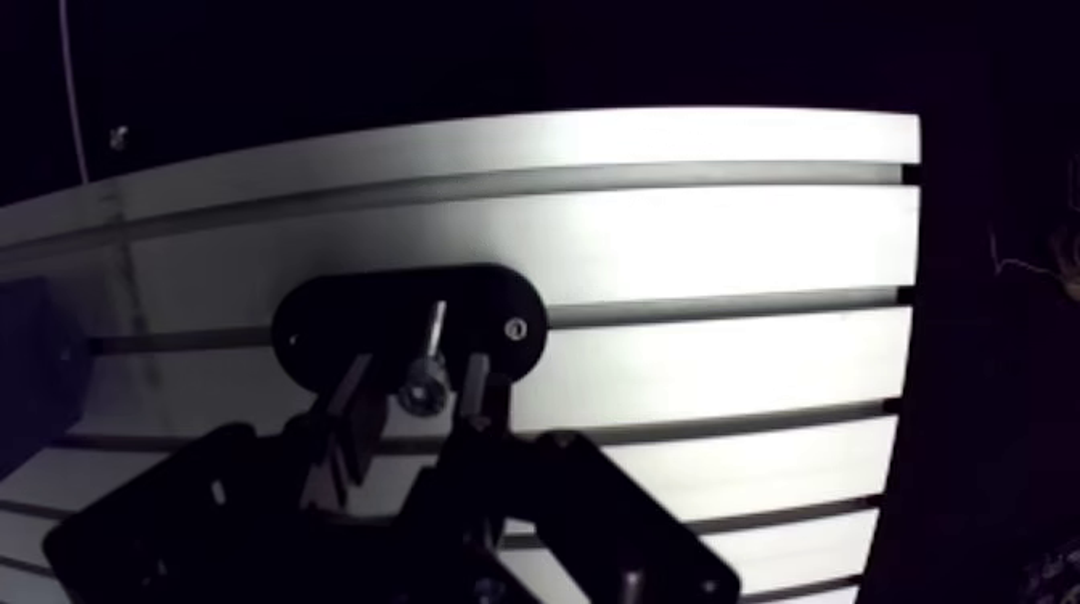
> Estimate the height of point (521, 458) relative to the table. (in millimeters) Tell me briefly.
It's 101 mm up.
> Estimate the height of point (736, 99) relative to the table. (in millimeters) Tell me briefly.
Its height is 0 mm.
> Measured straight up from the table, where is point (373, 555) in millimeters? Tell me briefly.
Its height is 142 mm.
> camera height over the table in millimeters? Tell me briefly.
The camera is at 217 mm.
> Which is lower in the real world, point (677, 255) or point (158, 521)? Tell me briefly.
Point (677, 255) is lower.
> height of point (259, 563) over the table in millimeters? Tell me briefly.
It's 148 mm up.
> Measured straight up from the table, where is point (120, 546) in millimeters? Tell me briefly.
Its height is 142 mm.
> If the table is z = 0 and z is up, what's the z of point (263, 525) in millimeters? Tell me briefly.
It's 138 mm up.
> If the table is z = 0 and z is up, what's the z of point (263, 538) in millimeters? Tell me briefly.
It's 141 mm up.
